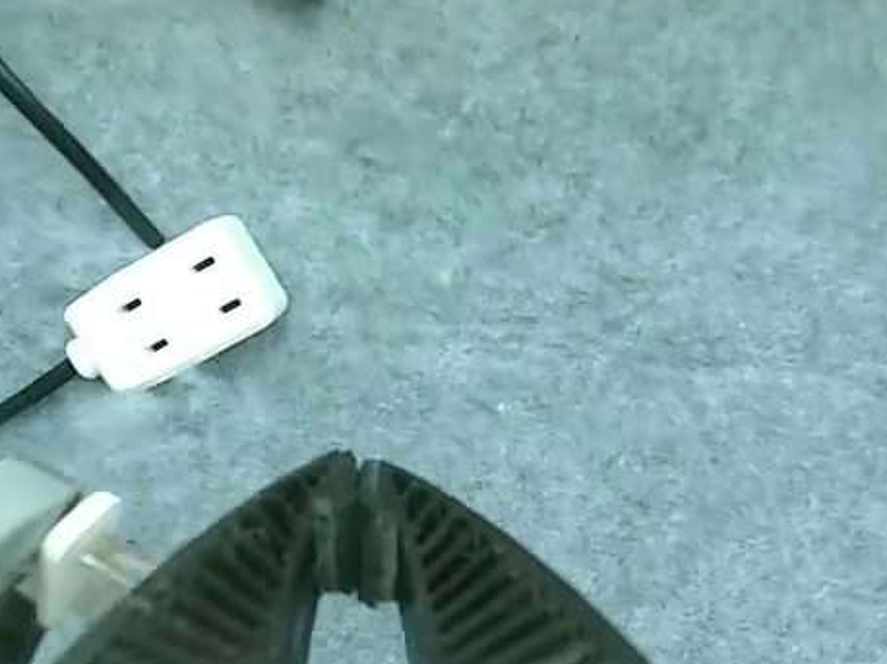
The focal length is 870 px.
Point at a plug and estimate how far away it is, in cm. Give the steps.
Location: (200, 293)
Endpoints: (71, 363), (264, 259)
Apparent size = sqrt((264 - 71)^2 + (363 - 259)^2) = 219 px
Physical size ≈ 5.8 cm
Depth = focal length * physical size / apparent size = 870 * 5.8 / 219 = 23.0 cm
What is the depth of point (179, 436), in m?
0.244
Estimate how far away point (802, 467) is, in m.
0.246
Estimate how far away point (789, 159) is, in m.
0.229
